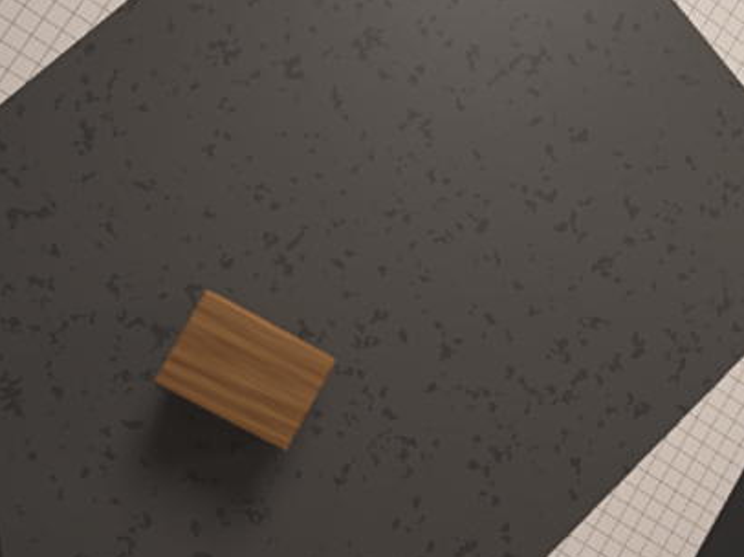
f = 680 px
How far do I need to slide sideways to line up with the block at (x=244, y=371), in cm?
Around 5.2 centimeters left.
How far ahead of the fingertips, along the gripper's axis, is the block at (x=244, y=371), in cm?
That'd be 14.9 centimeters.
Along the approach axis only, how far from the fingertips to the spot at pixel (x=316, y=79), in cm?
Looks like 21.5 centimeters.
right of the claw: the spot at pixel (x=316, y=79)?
No
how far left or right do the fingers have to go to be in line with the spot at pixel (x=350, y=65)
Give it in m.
0.016 meters left, approximately.
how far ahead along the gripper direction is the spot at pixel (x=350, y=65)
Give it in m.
I'd say 0.219 meters.
